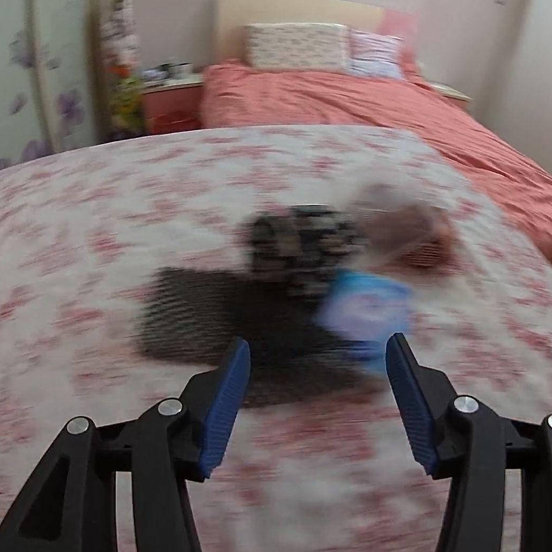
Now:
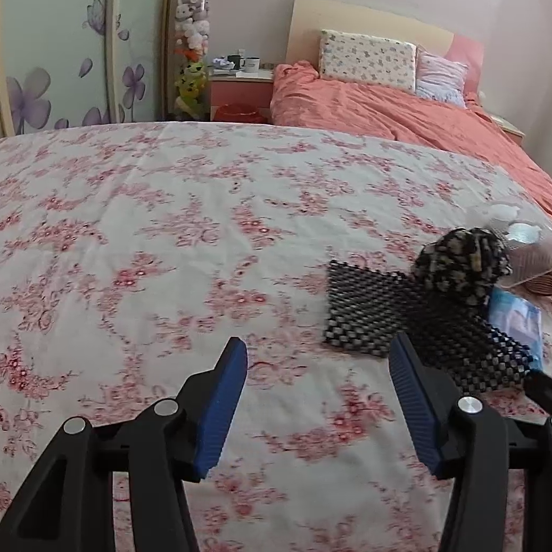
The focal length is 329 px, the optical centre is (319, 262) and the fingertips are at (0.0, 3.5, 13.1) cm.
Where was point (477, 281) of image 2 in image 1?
[294, 267]
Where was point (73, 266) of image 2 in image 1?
out of view
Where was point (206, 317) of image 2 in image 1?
[52, 337]
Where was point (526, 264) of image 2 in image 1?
[395, 235]
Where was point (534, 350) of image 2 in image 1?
[380, 343]
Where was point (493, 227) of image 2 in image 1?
[354, 199]
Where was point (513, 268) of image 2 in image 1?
[373, 242]
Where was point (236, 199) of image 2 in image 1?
[97, 220]
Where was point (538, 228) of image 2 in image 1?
[425, 190]
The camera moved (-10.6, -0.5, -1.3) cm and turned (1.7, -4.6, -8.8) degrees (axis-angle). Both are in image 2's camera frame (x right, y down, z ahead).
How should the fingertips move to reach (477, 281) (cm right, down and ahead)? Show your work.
Match in image 1: (294, 267)
Lens distortion: too large to triangulate
Estimated depth ≈ 20.4 cm
Right of the camera ≈ 10.7 cm
Down from the camera ≈ 1.3 cm
Offset = (right, down, depth) − fingertips = (10.7, 1.3, 20.4) − (0.0, 3.5, 13.1) = (10.7, -2.2, 7.3) cm
Between the fingers? no
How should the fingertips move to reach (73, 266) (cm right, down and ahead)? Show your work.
Match in image 1: out of view, so can't triangulate
Estimated depth ≈ 19.7 cm
Right of the camera ≈ -18.5 cm
Down from the camera ≈ 0.4 cm
Offset = (right, down, depth) − fingertips = (-18.5, 0.4, 19.7) − (0.0, 3.5, 13.1) = (-18.5, -3.1, 6.6) cm
Between the fingers? no
